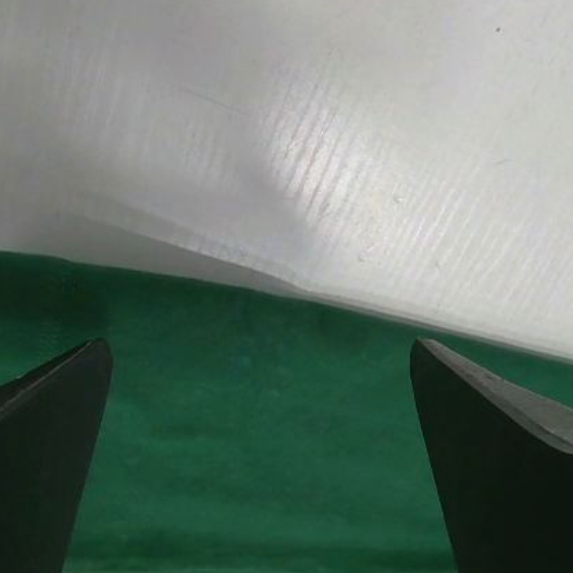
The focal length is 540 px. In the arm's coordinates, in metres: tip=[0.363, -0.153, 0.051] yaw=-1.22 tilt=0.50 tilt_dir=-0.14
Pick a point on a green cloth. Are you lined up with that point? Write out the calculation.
Green cloth: pixel (263, 479)
Spot straight below the gripper: (230, 306)
Offset right in the image ≈ 0.011 m
Offset up in the image ≈ -0.080 m
Image right, in the arm's axes = (cos(yaw), sin(yaw)) = (cos(-1.22), sin(-1.22)) = (0.344, -0.939)
Image up, in the arm's axes = (-sin(yaw), cos(yaw)) = (0.939, 0.344)
Move = offset right × image right + offset up × image up = 0.011 × (0.344, -0.939) + (-0.080) × (0.939, 0.344) = (-0.071, -0.038) m
New position = tip + move = (0.363, -0.153) + (-0.071, -0.038) = (0.292, -0.191) m
Length of the move = √((-0.071)² + (-0.038)²) = 0.081 m
Lined up (within 0.02 m)? 0.081 ≥ 0.02, so no
